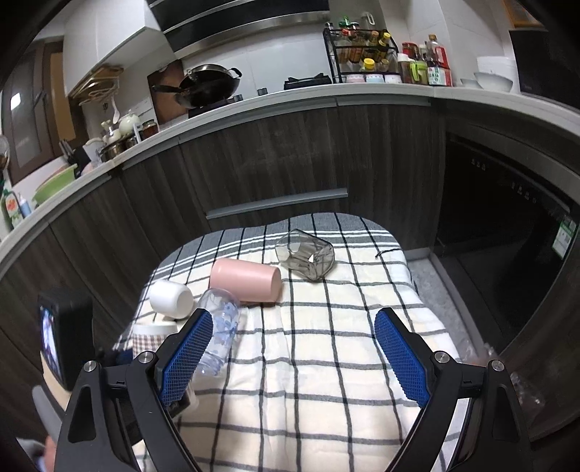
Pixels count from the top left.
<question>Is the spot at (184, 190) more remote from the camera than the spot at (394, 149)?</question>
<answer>yes</answer>
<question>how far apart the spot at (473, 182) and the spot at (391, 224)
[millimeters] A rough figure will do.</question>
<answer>420 mm</answer>
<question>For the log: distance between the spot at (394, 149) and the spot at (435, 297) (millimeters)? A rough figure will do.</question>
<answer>649 mm</answer>
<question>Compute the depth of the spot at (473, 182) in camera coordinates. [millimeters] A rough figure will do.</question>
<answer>514 mm</answer>
